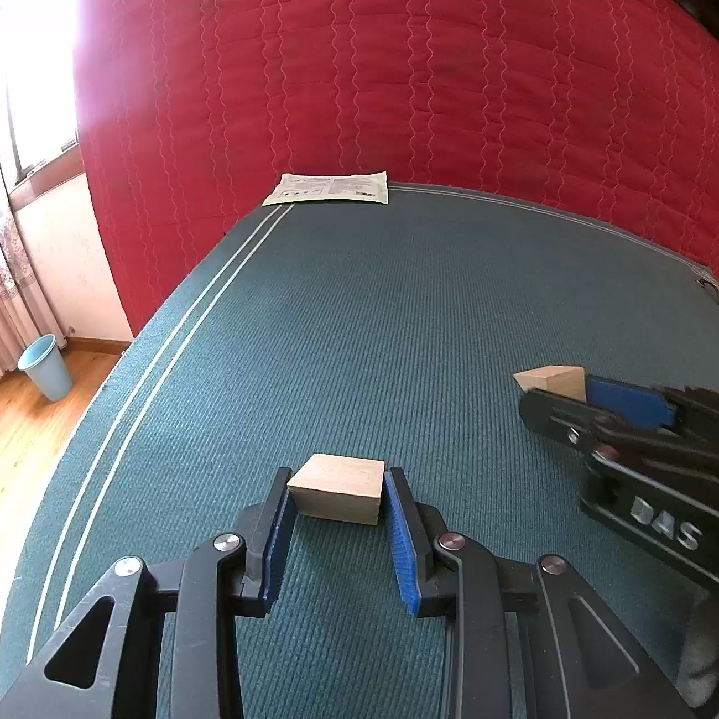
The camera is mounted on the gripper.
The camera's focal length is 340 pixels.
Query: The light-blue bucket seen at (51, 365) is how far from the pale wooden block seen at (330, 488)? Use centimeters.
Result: Looks like 161 centimeters.
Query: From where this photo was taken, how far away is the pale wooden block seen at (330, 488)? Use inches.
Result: I'd estimate 4 inches.
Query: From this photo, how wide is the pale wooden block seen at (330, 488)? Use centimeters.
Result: Around 3 centimeters, I'd say.
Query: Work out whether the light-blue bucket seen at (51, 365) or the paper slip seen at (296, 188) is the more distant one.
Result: That would be the light-blue bucket.
